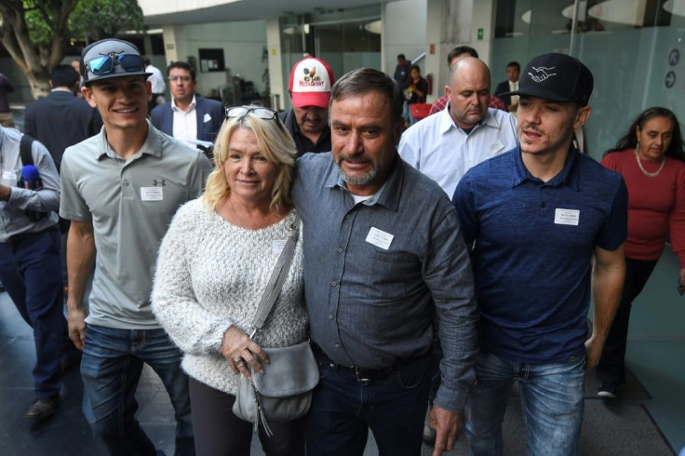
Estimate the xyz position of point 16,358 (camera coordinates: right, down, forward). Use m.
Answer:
(-2.83, 1.14, 4.30)

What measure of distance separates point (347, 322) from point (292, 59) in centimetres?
1961

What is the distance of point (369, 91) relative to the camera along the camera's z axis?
1.77 meters

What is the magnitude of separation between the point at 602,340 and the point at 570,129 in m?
0.97

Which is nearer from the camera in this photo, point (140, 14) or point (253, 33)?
point (140, 14)

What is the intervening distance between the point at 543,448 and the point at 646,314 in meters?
3.29

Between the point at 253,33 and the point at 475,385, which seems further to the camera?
the point at 253,33

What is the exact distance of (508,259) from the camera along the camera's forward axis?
2.09 meters

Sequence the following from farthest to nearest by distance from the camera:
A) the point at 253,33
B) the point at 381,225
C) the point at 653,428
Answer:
1. the point at 253,33
2. the point at 653,428
3. the point at 381,225

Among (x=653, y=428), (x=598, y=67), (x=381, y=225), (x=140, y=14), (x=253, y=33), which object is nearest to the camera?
(x=381, y=225)

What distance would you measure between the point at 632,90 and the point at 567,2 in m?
2.40

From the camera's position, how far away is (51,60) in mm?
10680

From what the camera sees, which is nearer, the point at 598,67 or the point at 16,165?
the point at 16,165

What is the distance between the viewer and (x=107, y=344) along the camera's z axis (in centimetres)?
245

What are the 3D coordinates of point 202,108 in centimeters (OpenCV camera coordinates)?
(-145, -124, 512)

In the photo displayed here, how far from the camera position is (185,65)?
5328 millimetres

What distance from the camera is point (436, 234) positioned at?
5.97ft

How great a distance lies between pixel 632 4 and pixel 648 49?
0.77 m

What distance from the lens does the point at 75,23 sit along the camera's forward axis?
1277 centimetres

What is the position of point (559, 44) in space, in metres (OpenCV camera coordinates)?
(3.81, -3.22, 8.68)

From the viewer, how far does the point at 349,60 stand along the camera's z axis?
698 inches

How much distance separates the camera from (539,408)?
7.19 ft

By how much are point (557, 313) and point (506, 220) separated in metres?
0.45
